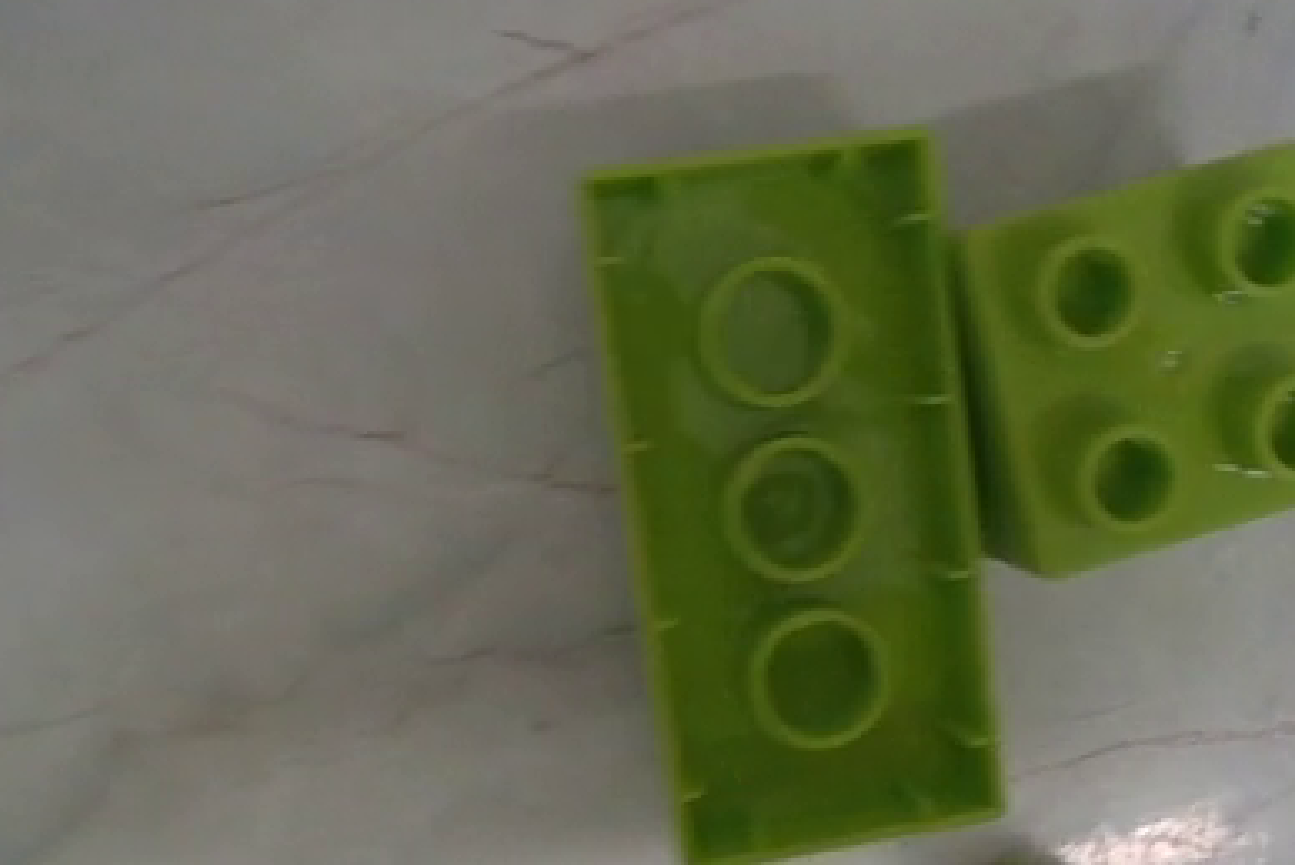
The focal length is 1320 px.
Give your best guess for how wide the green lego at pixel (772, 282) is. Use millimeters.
Around 31 mm across.
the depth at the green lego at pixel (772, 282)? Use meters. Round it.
It's 0.12 m away.
